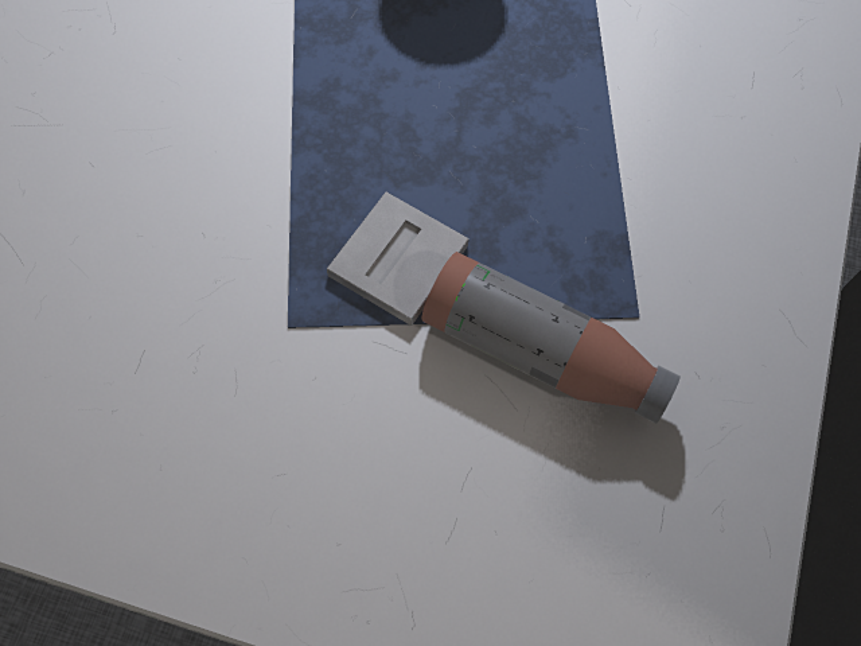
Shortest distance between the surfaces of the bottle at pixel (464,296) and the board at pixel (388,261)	0.5 cm
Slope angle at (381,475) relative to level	0°
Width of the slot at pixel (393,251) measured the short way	1.2 cm
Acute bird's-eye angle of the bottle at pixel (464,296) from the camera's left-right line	28°
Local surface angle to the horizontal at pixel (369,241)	0°
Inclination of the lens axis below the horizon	67°
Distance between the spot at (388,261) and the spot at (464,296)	7.1 cm
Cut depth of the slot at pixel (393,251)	0.4 cm
